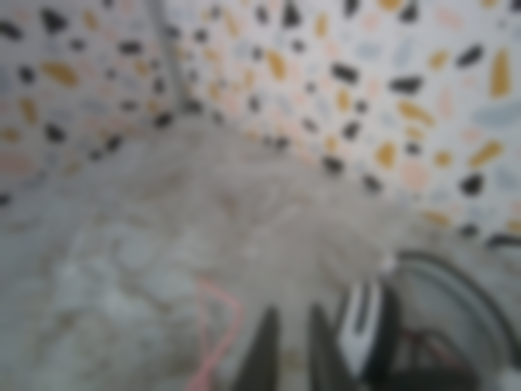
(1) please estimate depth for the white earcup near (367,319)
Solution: It's roughly 22.8 centimeters from the lens.
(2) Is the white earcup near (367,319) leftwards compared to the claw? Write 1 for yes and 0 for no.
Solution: 0
